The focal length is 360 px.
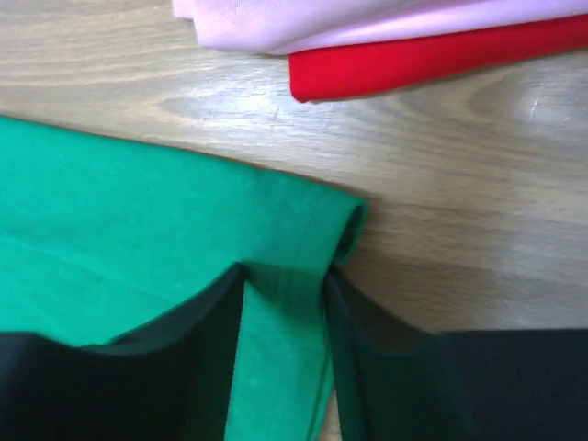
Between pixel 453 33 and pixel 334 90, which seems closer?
pixel 453 33

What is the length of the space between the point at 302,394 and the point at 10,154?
21.0 centimetres

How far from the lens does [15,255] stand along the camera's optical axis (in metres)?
0.230

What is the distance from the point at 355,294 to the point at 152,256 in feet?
0.382

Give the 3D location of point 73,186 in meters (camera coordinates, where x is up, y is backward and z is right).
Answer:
(0.019, -0.191, -0.120)

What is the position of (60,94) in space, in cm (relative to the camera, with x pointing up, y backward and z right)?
(6.9, -19.2, -12.8)

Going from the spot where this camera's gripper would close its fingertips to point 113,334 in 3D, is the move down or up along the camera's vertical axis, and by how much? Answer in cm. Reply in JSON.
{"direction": "down", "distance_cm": 4.6}

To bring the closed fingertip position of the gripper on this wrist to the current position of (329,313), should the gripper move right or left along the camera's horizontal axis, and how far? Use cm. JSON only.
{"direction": "right", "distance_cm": 1.8}

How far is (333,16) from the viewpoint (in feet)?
0.326

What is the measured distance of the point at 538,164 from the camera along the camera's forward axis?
11.3cm

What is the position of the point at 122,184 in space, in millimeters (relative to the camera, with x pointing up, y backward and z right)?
(19, -178, -86)

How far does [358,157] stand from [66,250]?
17.3 centimetres

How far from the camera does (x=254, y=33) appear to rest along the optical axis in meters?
0.115

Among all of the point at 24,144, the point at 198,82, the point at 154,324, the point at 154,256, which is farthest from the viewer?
the point at 24,144

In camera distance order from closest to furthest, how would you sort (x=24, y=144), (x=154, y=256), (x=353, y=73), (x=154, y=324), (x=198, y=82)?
(x=154, y=324), (x=353, y=73), (x=198, y=82), (x=154, y=256), (x=24, y=144)

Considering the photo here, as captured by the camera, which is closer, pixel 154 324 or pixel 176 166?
pixel 154 324

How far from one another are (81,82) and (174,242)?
3.85 inches

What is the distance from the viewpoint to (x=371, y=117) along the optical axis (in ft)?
0.426

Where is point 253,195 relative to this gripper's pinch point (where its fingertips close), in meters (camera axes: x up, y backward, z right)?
(0.031, -0.003, -0.012)

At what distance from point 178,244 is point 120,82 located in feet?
0.275

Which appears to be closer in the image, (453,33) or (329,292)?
(453,33)

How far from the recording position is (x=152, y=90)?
167mm

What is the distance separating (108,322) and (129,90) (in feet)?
0.422

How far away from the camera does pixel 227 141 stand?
157 mm

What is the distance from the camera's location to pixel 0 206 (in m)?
0.217

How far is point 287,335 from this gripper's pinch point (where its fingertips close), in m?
0.033

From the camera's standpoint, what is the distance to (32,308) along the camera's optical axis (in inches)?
9.23
